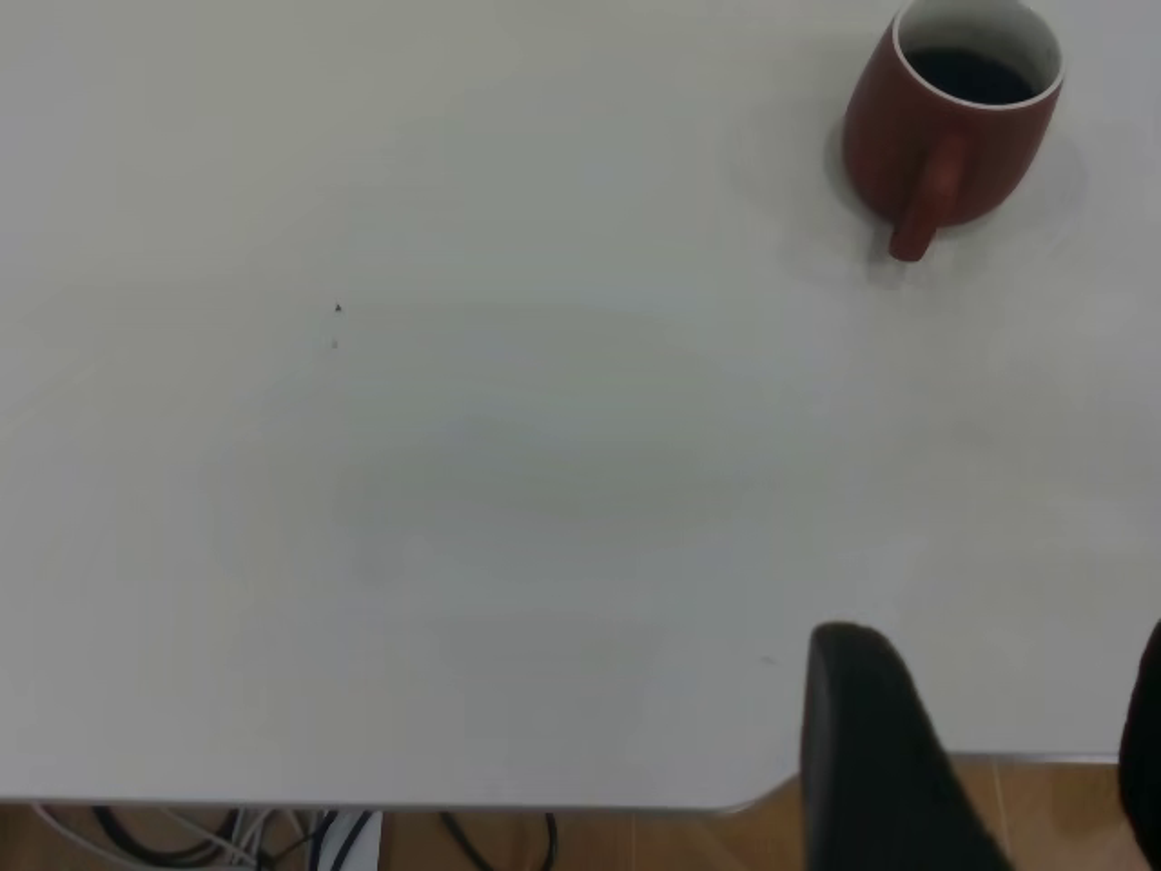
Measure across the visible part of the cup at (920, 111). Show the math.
Physical size ≈ 9.2 cm
Edge pixels: (858, 80), (1030, 166)
Size in pixels = √((1030 - 858)² + (166 - 80)²) = 192 px
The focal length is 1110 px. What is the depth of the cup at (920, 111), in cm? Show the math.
Distance from the camera = focal length · physical size / size in pixels = 1110 · 9.2 / 192 = 53.2 cm
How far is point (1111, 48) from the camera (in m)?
0.628
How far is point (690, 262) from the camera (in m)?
0.562
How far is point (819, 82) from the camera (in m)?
0.613
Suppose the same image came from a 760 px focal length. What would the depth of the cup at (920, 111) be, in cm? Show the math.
Distance from the camera = focal length · physical size / size in pixels = 760 · 9.2 / 192 = 36.4 cm
